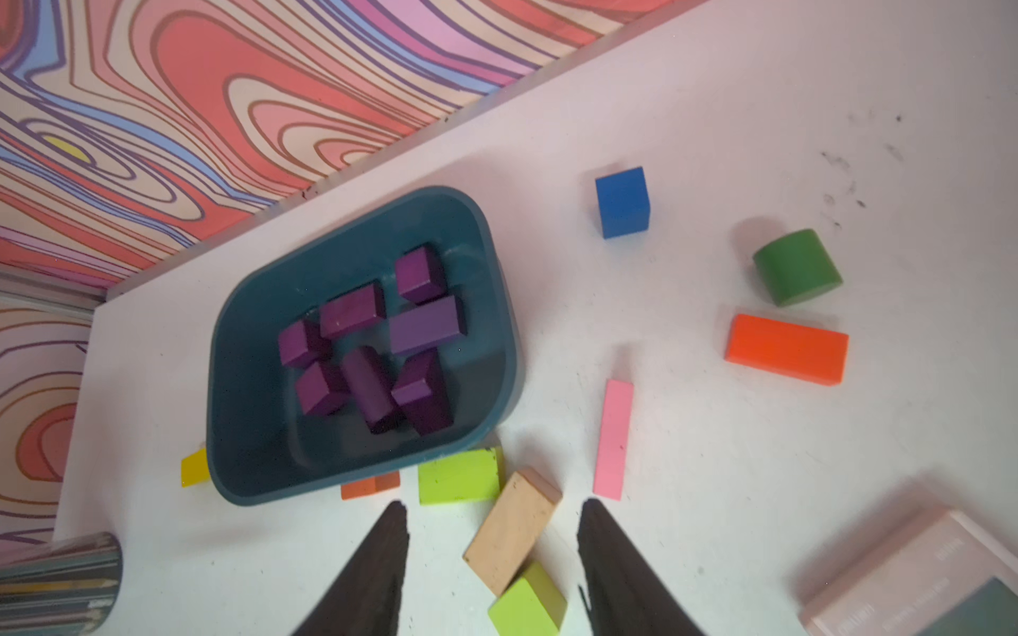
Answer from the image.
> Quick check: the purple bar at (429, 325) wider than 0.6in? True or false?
True.
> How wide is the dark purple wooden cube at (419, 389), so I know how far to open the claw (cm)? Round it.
4
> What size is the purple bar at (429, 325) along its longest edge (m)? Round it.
0.06
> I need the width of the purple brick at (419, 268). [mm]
37
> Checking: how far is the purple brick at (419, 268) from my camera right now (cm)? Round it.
27
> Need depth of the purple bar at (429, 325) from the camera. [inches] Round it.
11
